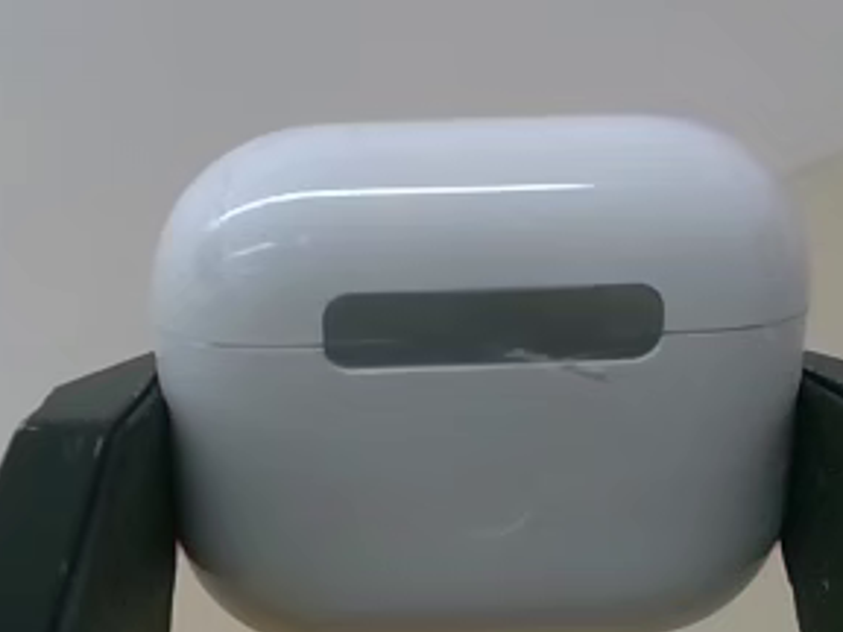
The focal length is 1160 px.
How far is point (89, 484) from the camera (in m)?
0.07
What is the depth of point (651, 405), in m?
0.08
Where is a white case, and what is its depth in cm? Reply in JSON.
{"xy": [478, 373], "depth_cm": 8.4}
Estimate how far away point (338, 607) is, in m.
0.09
